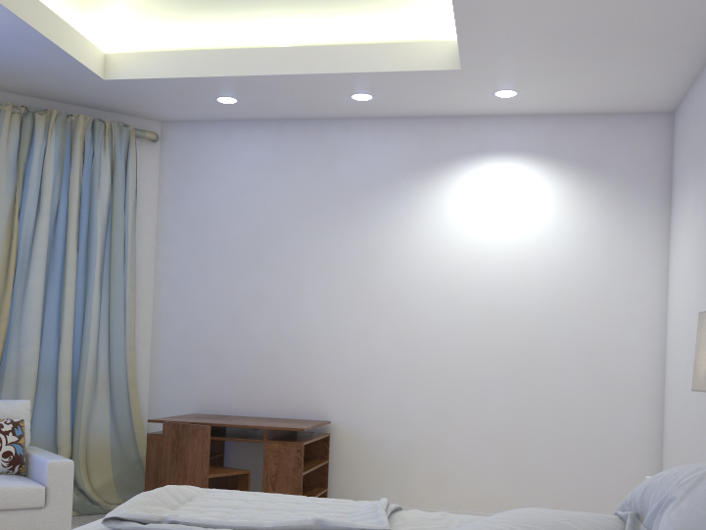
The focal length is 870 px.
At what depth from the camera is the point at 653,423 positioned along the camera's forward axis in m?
5.03

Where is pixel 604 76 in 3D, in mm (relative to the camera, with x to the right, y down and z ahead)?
(1302, -967, 4667)

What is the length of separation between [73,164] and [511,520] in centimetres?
400

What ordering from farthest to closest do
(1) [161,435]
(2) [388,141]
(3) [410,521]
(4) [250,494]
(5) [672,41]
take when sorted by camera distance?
(2) [388,141]
(1) [161,435]
(5) [672,41]
(4) [250,494]
(3) [410,521]

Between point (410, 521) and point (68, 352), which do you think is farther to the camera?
point (68, 352)

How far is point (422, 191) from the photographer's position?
543 cm

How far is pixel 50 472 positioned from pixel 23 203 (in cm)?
193

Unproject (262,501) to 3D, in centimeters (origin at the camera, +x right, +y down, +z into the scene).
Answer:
(-26, 69, 247)

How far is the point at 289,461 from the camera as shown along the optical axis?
181 inches

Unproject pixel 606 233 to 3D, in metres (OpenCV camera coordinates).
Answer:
(1.49, -0.18, 5.21)

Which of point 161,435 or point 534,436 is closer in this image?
point 161,435

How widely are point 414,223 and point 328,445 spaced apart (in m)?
1.47

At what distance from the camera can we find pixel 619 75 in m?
4.64

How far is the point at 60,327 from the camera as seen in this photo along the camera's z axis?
5191mm

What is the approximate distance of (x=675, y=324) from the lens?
15.9 feet

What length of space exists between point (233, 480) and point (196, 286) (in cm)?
147

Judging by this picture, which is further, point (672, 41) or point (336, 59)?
point (336, 59)

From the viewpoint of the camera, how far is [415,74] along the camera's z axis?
186 inches

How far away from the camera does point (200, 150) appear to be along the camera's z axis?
571cm

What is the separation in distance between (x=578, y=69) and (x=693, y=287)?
125cm

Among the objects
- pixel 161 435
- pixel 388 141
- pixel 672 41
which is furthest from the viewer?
pixel 388 141

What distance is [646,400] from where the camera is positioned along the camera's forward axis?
16.6ft

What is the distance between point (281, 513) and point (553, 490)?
3240mm
